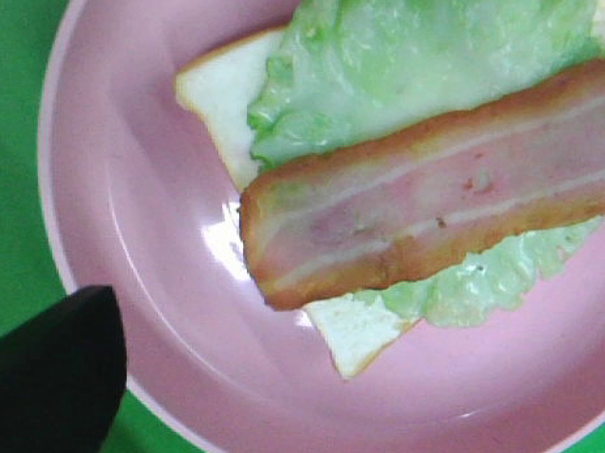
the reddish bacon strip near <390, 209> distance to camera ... 19 cm.
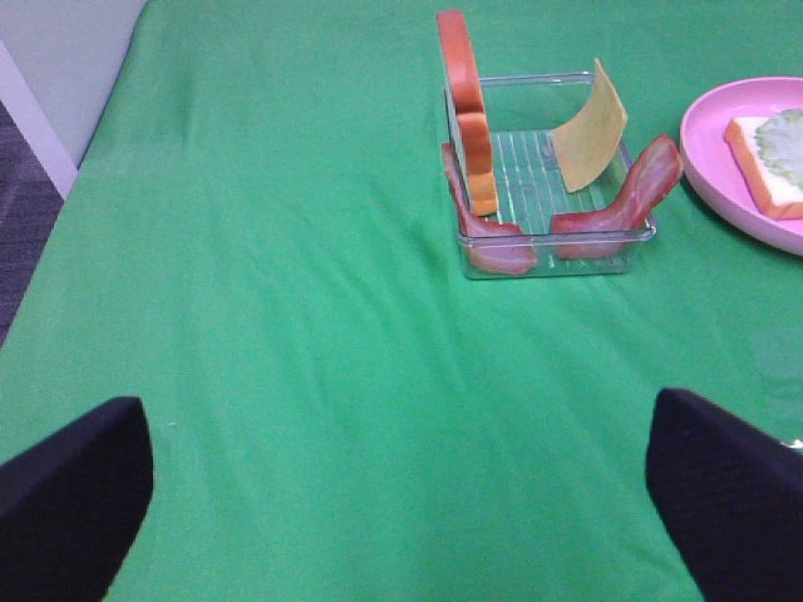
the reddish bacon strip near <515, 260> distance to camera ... 44 cm.
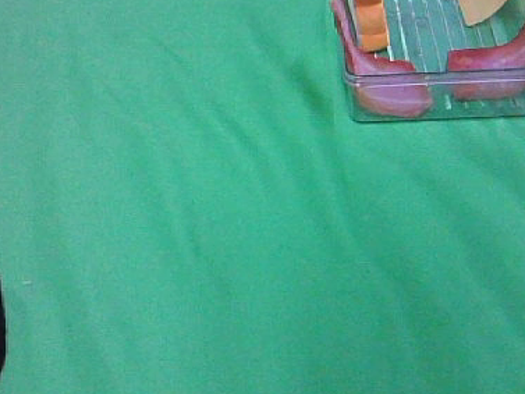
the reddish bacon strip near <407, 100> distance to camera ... 44 cm.
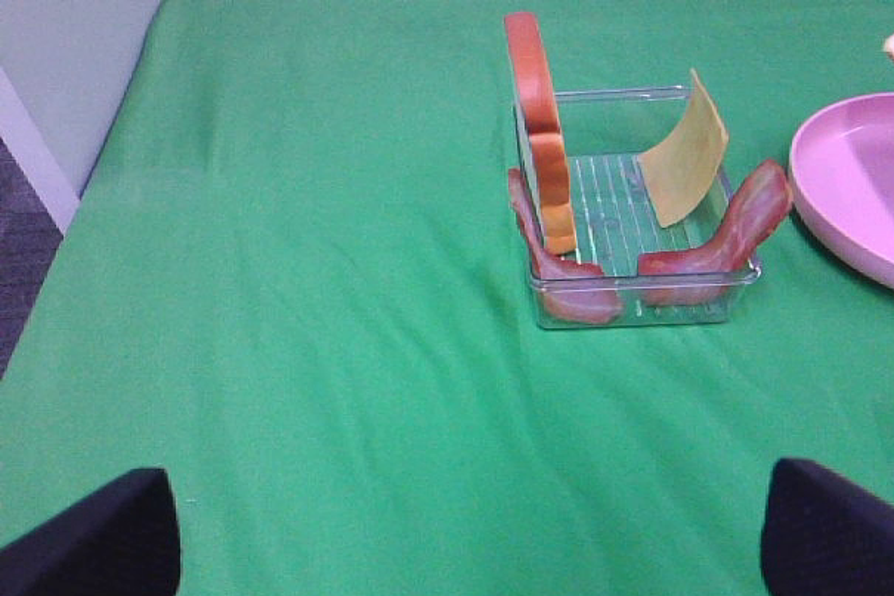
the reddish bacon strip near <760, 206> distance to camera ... 42 cm.
